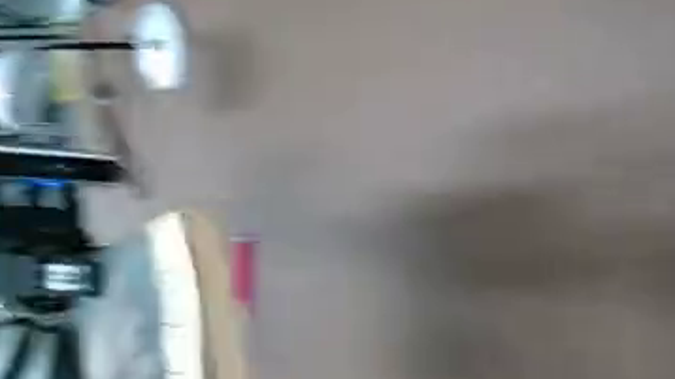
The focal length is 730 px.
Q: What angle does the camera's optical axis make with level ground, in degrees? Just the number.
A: 35
